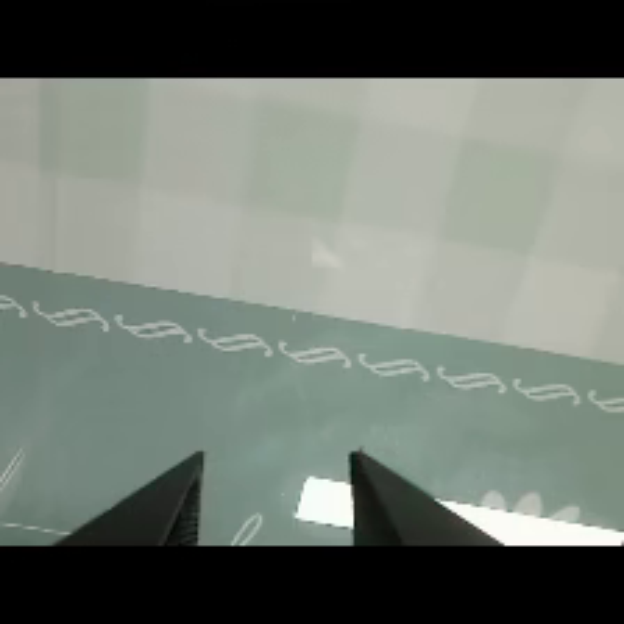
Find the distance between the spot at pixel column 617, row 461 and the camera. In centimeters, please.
32.4 centimeters.
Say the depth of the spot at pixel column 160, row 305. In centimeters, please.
28.3 centimeters.
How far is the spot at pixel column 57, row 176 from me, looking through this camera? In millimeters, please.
258 millimeters.
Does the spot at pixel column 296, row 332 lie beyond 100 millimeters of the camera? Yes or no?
Yes.
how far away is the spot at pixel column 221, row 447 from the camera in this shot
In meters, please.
0.314 meters.
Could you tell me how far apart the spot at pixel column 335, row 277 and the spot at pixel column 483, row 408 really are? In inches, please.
3.9 inches.
